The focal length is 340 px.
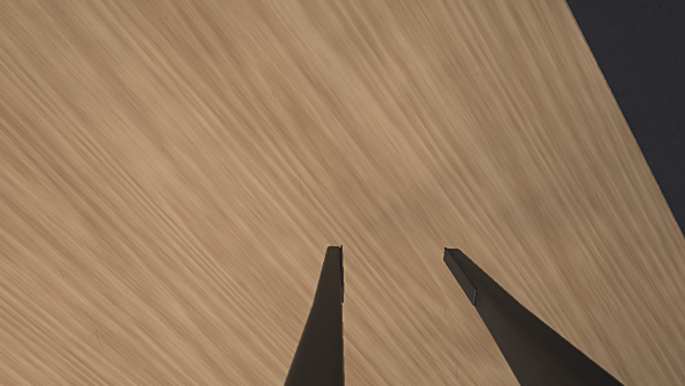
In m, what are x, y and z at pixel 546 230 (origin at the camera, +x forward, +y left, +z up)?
(0.183, -0.111, -0.021)

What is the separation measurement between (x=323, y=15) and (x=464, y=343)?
7.70 inches

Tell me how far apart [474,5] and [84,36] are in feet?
0.575

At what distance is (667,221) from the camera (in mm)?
183

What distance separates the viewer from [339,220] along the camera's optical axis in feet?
0.583

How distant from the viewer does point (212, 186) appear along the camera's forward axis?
170 mm

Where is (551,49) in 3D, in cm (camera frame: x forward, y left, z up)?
(15.7, -9.7, 6.6)

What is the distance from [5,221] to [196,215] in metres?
0.099

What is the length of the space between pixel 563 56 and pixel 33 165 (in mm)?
261

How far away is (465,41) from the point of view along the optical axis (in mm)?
155

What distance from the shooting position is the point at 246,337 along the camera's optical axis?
0.197 metres

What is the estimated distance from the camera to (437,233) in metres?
0.181

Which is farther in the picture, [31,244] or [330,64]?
[31,244]

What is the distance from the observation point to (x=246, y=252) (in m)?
0.181

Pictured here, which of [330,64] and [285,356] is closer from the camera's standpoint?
[330,64]

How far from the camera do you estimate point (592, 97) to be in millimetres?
164

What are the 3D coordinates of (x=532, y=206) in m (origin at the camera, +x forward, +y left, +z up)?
(0.179, -0.100, -0.007)

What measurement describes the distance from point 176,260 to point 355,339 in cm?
11.2

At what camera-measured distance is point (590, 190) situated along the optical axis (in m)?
0.177
